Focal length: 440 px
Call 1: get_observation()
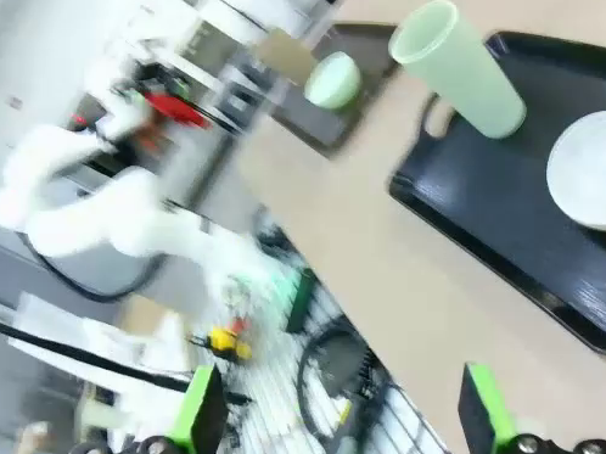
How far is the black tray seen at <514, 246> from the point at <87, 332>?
~1261 mm
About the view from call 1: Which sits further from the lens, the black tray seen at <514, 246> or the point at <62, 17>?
the point at <62, 17>
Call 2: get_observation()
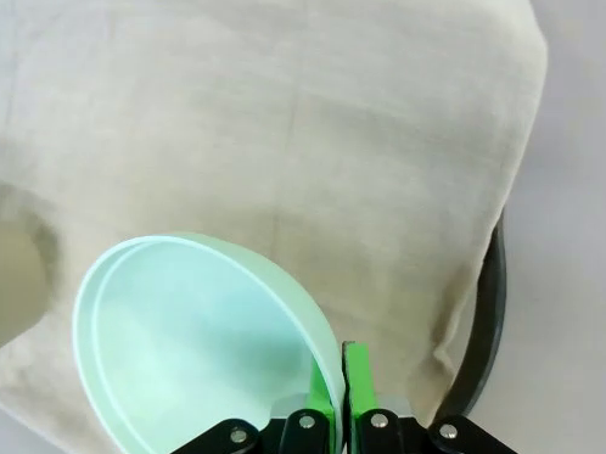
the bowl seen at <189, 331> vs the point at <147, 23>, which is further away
the point at <147, 23>
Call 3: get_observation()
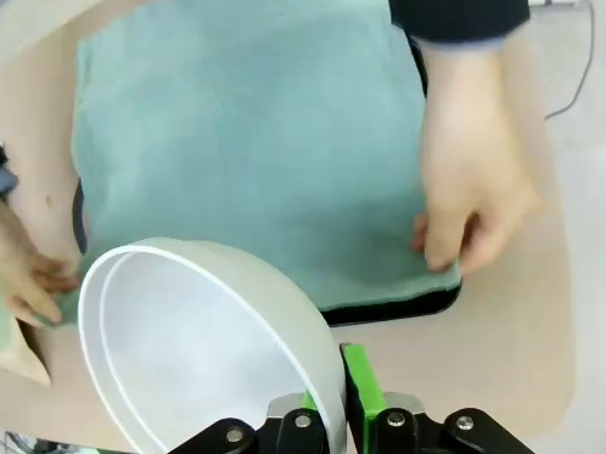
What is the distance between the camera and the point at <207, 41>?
~438 mm
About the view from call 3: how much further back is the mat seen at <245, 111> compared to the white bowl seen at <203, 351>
~252 mm
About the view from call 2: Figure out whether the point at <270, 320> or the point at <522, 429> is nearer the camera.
the point at <270, 320>
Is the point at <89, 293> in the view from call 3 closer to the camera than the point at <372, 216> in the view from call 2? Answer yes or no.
yes
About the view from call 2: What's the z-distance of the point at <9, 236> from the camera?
~217 mm
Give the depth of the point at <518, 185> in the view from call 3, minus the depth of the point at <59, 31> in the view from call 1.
-3218 mm
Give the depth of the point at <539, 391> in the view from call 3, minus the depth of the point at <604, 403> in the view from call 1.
95 mm
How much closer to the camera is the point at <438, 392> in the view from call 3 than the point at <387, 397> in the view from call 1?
243 mm
